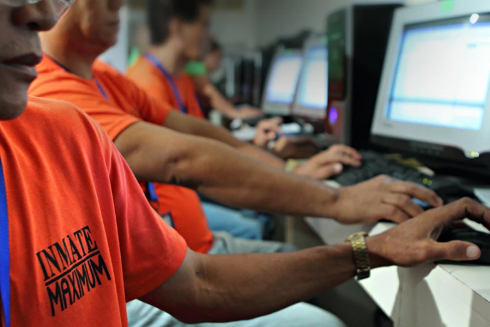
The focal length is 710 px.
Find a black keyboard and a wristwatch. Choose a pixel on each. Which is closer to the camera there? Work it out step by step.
Black keyboard: pixel (390, 170), depth ≈ 151.4 cm
Wristwatch: pixel (360, 254), depth ≈ 113.1 cm
Comparison: 113.1 < 151.4
Closer to the camera: wristwatch
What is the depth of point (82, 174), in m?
0.99
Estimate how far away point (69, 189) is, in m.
0.97
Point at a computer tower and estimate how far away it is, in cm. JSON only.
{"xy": [355, 69], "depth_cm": 188.5}
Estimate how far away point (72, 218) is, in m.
0.96
